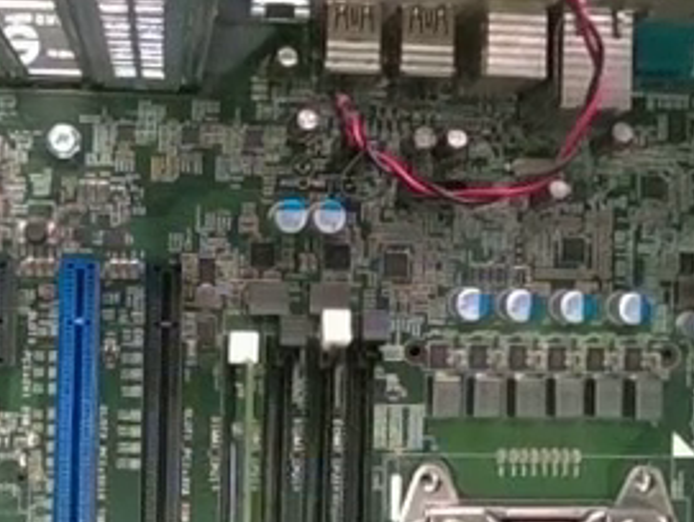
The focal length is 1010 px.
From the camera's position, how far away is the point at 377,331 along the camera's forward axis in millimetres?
237

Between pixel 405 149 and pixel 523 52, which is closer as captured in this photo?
pixel 523 52

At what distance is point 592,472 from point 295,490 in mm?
77

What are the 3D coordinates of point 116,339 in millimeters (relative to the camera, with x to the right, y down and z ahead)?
(-57, 19, 245)

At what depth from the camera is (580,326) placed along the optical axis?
0.872ft

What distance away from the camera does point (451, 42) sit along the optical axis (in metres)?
0.246

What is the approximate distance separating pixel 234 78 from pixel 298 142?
0.023 m

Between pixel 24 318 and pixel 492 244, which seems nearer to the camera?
pixel 24 318

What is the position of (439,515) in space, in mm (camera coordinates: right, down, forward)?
(22, 63, 253)

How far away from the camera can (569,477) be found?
0.867 ft

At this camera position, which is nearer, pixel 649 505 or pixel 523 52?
pixel 523 52

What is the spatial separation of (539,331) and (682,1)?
0.086 m

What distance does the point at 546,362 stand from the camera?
0.865 ft

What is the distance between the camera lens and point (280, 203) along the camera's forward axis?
246 millimetres

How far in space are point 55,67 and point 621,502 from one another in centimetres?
17.7

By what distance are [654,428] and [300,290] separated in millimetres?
99

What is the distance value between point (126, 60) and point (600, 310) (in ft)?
0.445

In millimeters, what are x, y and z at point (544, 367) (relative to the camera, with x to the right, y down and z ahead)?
(50, 27, 263)

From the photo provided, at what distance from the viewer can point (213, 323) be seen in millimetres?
249

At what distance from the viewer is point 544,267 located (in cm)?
26.5

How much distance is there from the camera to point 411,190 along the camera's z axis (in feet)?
0.825
